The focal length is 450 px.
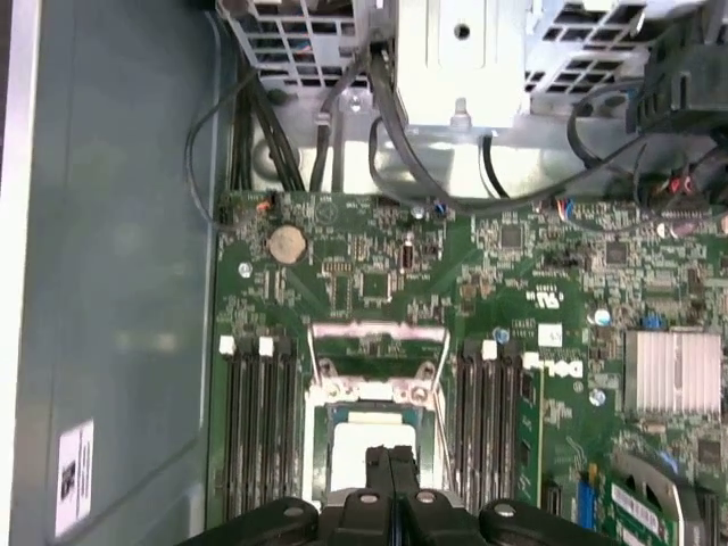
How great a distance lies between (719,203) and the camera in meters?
0.246

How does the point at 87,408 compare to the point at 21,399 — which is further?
the point at 87,408

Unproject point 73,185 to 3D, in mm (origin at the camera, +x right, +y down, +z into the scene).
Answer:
(-82, -26, 128)

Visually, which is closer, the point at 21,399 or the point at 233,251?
the point at 21,399

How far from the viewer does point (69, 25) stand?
0.118m

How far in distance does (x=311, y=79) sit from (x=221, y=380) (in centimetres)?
17.4

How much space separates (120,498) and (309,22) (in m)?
0.208

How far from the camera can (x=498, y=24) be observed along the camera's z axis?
17.0 centimetres

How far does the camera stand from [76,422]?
13.8cm

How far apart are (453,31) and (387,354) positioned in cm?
15.7

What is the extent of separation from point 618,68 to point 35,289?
0.864 ft

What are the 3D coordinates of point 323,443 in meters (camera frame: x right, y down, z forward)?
(-0.021, 0.090, 0.244)

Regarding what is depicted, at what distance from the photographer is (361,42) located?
0.212 meters

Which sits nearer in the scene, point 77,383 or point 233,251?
point 77,383

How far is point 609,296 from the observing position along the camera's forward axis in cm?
24.6

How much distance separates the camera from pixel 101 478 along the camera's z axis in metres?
0.152

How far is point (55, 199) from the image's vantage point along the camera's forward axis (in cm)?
11.3
